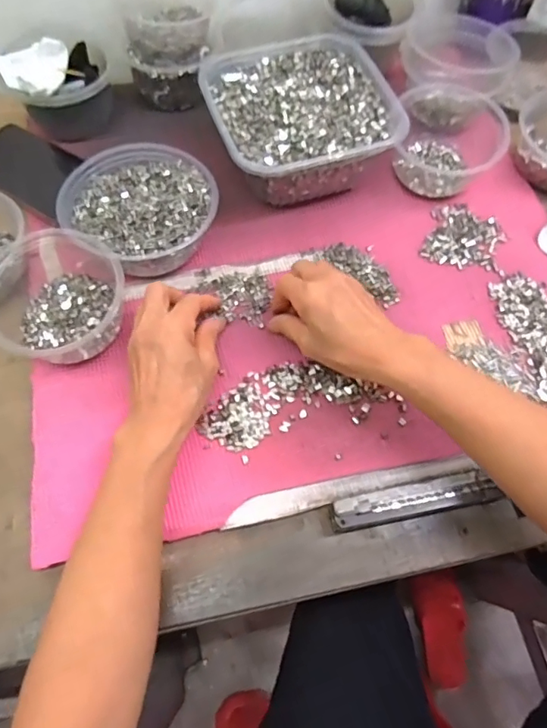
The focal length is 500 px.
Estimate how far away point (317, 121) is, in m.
0.482
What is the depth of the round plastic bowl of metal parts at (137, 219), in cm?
47.2
